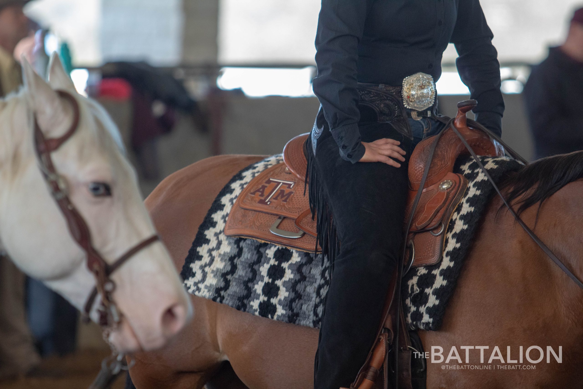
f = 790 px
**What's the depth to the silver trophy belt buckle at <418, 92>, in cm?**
210.0 centimetres.

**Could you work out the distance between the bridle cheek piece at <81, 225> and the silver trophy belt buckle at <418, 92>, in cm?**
97.9 centimetres.

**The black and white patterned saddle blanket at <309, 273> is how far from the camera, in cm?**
213.1 centimetres.

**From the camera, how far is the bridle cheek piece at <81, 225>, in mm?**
1575 millimetres.

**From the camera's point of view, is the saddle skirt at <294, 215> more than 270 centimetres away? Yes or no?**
No.

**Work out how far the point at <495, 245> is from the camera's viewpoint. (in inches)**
75.8 inches.

